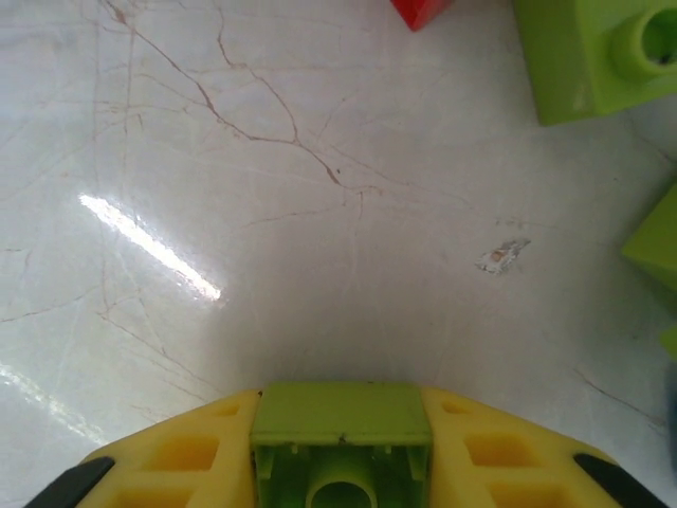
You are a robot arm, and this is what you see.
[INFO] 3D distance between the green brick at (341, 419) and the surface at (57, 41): 90 millimetres
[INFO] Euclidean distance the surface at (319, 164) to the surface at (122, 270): 49 millimetres
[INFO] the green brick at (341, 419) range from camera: 76 millimetres
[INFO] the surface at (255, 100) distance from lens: 81 millimetres
